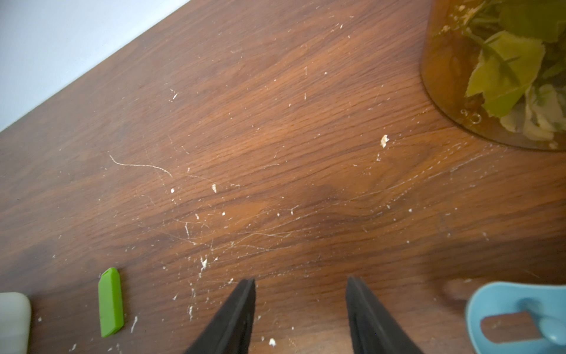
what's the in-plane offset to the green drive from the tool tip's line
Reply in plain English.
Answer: The lateral and vertical move bringing the gripper in line with the green drive is 18.5 cm to the left and 10.3 cm down.
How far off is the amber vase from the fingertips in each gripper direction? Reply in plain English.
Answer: From the current fingertip position, the amber vase is reached by moving 11.2 cm to the right, 8.5 cm up and 6.8 cm forward.
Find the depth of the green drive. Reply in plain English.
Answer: In camera coordinates, the green drive has a depth of 19.8 cm.
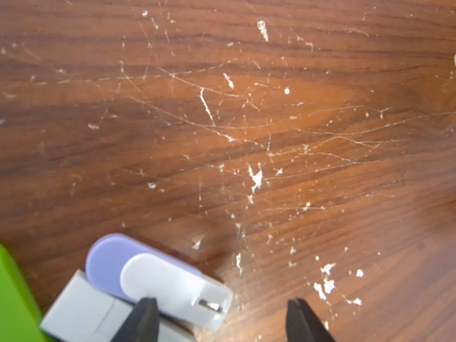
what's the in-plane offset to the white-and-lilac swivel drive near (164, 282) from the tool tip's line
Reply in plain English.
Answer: The lateral and vertical move bringing the gripper in line with the white-and-lilac swivel drive near (164, 282) is 2.2 cm to the left and 0.1 cm up.
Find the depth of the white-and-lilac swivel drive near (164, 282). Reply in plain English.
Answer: In camera coordinates, the white-and-lilac swivel drive near (164, 282) has a depth of 9.9 cm.
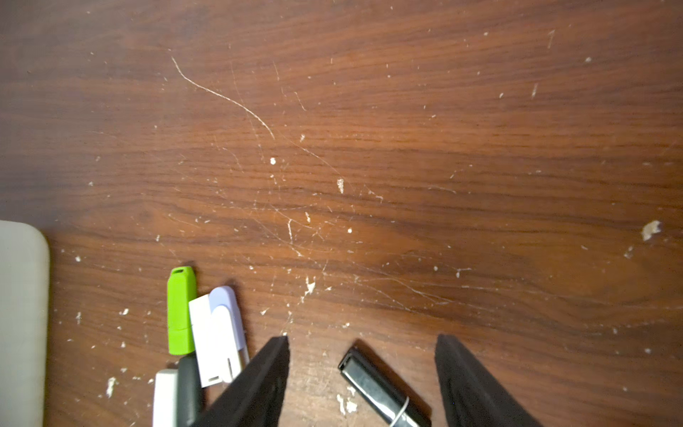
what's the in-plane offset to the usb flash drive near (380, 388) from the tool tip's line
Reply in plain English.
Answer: The lateral and vertical move bringing the gripper in line with the usb flash drive near (380, 388) is 1.2 cm to the right and 5.6 cm down.
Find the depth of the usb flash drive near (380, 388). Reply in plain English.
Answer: In camera coordinates, the usb flash drive near (380, 388) has a depth of 13.7 cm.
